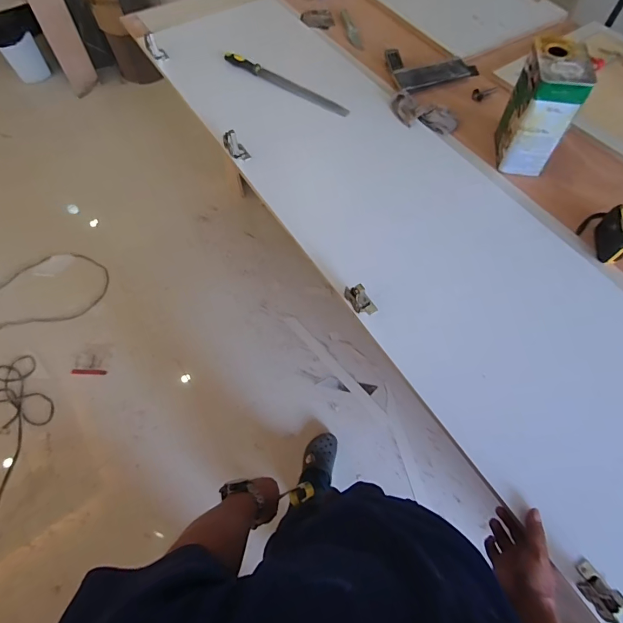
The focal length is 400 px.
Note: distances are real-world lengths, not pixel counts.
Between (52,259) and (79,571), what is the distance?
128.3 cm

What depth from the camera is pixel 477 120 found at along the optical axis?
3.489 feet

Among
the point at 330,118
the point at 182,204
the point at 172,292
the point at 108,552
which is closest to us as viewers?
the point at 330,118

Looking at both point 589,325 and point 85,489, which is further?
point 85,489

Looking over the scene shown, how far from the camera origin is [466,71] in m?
1.133

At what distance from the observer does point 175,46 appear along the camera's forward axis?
1154 millimetres

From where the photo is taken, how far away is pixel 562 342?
0.907 m

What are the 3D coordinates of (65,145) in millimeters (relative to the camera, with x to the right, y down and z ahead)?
(-1362, -918, 2258)

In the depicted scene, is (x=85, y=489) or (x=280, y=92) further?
(x=85, y=489)

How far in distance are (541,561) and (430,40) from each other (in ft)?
4.309

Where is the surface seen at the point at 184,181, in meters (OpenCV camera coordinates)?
(-0.663, -0.679, 2.121)

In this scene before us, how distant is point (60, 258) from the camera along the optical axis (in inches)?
72.69

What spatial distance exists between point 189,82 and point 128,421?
1.151 m

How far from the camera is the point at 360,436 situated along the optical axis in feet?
4.744

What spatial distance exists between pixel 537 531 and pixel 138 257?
1.820 meters

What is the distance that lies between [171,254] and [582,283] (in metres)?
1.626

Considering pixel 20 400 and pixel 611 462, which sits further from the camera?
pixel 20 400

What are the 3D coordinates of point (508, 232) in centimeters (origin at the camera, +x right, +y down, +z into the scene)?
(45.9, -18.5, 94.1)

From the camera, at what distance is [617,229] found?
31.44 inches

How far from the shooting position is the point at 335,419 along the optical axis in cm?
147.0

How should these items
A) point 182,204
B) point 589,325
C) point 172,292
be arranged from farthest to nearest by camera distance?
1. point 182,204
2. point 172,292
3. point 589,325

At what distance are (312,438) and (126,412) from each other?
0.695 meters

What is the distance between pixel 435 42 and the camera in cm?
119.6
